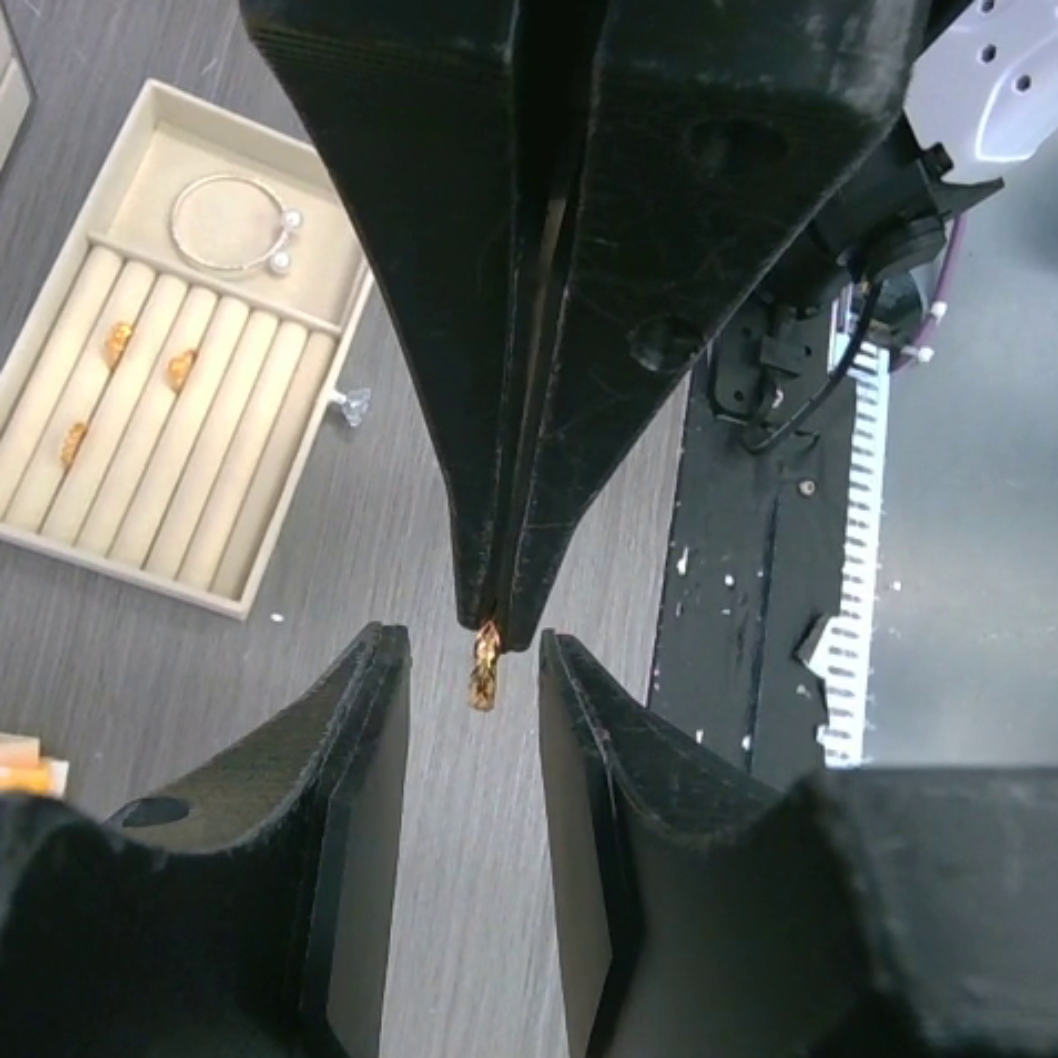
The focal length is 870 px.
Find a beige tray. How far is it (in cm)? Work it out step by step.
Pixel: (169, 500)
Edges: (40, 296), (325, 407)
Apparent size = sqrt((325 - 40)**2 + (407 - 296)**2) = 306 px
Actual size ~ 13.2 cm
Distance = focal length * actual size / apparent size = 870 * 13.2 / 306 = 37.5 cm
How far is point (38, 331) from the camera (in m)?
0.383
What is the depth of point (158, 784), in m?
0.382
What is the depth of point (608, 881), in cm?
6.8
